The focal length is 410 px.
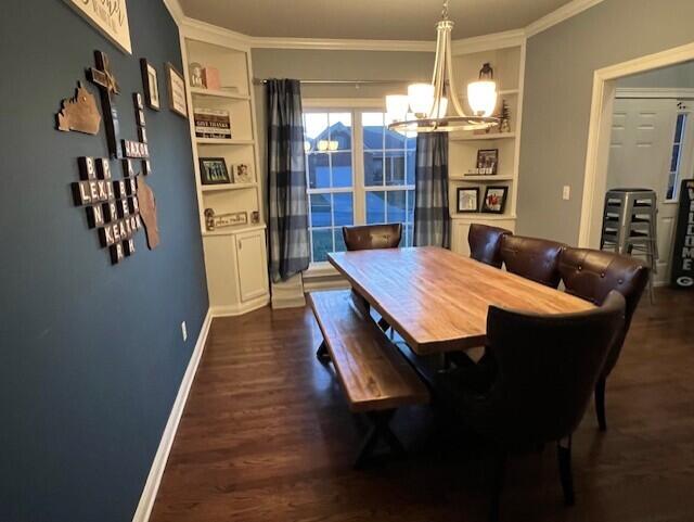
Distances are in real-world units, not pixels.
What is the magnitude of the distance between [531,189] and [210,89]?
3.19 m

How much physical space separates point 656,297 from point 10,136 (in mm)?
5075

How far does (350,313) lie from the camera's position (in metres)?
2.66

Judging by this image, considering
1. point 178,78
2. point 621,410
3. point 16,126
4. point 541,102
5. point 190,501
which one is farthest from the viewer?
point 541,102

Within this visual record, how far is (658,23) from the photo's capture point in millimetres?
2686

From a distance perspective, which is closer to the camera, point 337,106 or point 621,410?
point 621,410

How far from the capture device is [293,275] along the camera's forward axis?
14.1ft

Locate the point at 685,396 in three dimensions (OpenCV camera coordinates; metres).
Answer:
(1.99, 0.79, 2.41)

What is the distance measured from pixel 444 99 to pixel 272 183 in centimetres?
222

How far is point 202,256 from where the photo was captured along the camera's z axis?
3.71 meters

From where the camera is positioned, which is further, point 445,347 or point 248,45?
point 248,45

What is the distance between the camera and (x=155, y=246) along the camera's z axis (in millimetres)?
2158

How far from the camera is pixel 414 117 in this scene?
92.9 inches

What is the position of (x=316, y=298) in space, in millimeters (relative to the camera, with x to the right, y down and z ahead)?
(-226, 277, 3002)

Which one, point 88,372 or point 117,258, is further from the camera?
point 117,258

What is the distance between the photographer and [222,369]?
2932 millimetres

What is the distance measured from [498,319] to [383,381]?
2.19 feet

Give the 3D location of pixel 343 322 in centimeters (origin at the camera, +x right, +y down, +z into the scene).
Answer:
(-2, 37, 249)

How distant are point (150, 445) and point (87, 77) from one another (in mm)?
1516

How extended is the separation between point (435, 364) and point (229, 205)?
268 cm

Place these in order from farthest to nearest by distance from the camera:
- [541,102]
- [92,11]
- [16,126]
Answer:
1. [541,102]
2. [92,11]
3. [16,126]

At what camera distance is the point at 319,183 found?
4.52 meters

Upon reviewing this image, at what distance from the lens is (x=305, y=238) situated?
427cm
